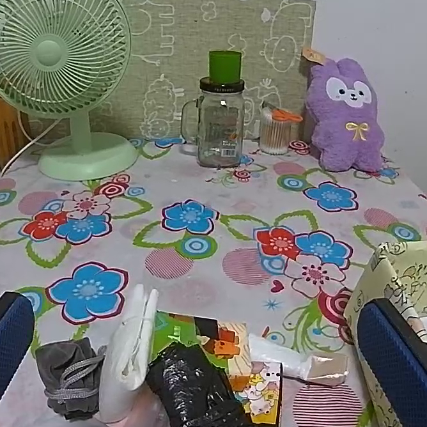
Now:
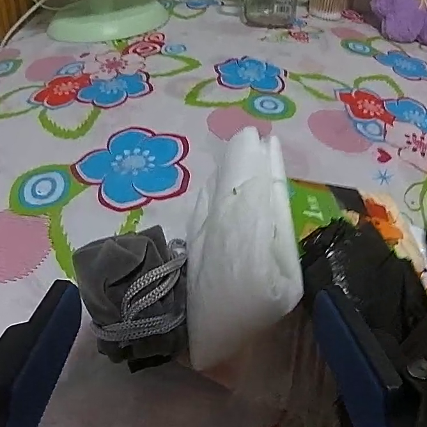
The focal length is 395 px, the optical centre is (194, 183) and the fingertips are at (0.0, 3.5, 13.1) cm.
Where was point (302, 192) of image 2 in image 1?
[172, 323]
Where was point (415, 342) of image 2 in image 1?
[206, 417]
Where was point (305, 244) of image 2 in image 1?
[159, 355]
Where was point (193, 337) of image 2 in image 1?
[100, 402]
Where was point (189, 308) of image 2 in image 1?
[100, 386]
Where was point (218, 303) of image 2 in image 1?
[108, 383]
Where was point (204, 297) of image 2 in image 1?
[103, 379]
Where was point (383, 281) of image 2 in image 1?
[199, 380]
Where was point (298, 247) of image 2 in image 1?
[150, 356]
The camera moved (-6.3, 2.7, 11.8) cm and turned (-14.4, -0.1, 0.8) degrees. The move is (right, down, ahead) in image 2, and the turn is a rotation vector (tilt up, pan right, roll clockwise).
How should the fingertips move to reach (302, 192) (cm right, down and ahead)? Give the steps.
Match in image 1: (172, 323)
Lens distortion: small
With the camera's turn undone = (172, 323) rotated by (14.4, 0.1, -0.8) degrees = (175, 219)
Shift in x = 175 - 302 = -127 px
Pixels from centre = 175 - 194 = -19 px
Depth = (focal length * move right - pixels from centre * move ahead) / shift = (395 * (-6.3) - (-19) * 11.8) / (-127) = (-2488.5 - (-224.2)) / (-127) = -2264.3 / (-127) = 17.8 cm
Right of the camera = (x - centre x) * depth / focal length = (302 - 194) * 17.8 / 395 = 4.9 cm
Down from the camera = (y - centre y) * depth / focal length = (192 - 183) * 17.8 / 395 = 0.4 cm
From the fingertips = (right, down, depth) - fingertips = (4.9, 0.4, 17.8) - (0.0, 3.5, 13.1) = (4.9, -3.1, 4.7) cm
Between the fingers? no
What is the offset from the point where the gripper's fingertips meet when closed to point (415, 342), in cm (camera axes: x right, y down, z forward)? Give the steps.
Match in image 1: (206, 417)
Lens distortion: too large to triangulate
Estimated depth ≈ 11.1 cm
Right of the camera ≈ 7.5 cm
Down from the camera ≈ 5.4 cm
From the fingertips = (right, down, depth) - fingertips = (7.5, 5.4, 11.1) - (0.0, 3.5, 13.1) = (7.5, 1.9, -2.0) cm
Between the fingers? no
